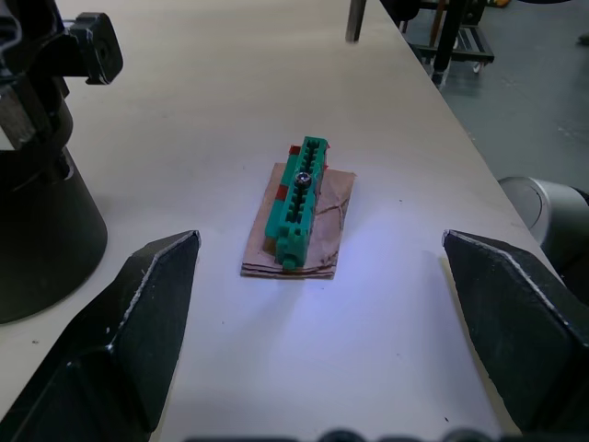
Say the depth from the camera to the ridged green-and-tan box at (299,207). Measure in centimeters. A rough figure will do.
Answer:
about 10 cm
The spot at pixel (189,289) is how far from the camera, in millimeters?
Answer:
about 93 mm
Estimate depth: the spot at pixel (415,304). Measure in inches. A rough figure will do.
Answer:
about 4 in
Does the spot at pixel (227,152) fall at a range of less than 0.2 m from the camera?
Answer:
yes
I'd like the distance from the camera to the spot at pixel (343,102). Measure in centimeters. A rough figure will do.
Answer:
about 16 cm
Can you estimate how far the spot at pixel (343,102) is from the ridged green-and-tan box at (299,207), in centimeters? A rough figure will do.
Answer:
about 8 cm
